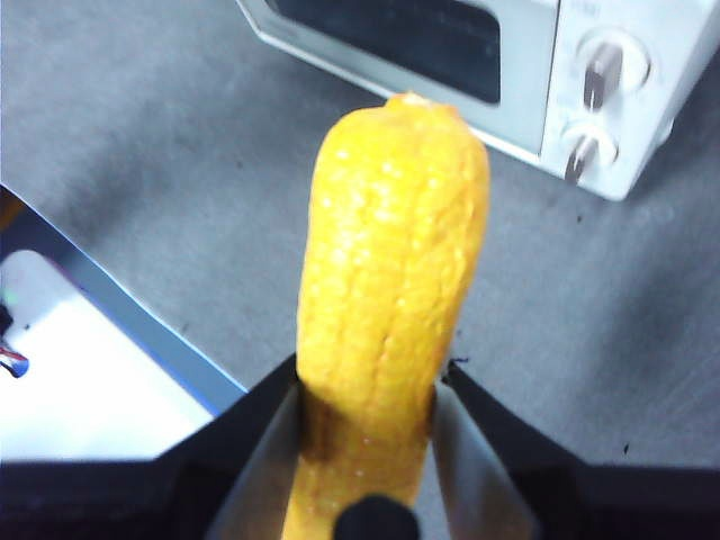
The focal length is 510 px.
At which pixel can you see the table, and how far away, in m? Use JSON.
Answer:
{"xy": [170, 136], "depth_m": 0.516}

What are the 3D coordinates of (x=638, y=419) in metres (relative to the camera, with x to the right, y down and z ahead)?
(0.180, 0.101, 0.340)

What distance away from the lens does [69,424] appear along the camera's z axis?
43.2 centimetres

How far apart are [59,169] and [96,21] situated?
0.654ft

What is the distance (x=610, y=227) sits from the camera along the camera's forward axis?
15.18 inches

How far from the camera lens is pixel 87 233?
497mm

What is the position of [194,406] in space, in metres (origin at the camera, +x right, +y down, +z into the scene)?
(-0.143, 0.113, 0.415)

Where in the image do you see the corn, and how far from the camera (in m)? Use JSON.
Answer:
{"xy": [389, 303], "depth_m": 0.099}

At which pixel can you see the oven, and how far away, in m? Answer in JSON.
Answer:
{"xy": [529, 68], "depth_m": 0.298}

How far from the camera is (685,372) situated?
0.343 m

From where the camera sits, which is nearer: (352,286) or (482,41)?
(352,286)

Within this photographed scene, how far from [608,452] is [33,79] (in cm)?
69.9

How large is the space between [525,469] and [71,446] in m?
0.457

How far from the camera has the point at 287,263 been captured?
0.438 meters

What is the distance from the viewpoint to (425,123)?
100mm

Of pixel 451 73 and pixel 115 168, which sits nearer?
pixel 451 73

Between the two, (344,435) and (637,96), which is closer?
(344,435)

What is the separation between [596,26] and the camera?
24.3 cm

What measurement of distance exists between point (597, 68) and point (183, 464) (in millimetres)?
253

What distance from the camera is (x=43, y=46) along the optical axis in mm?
610
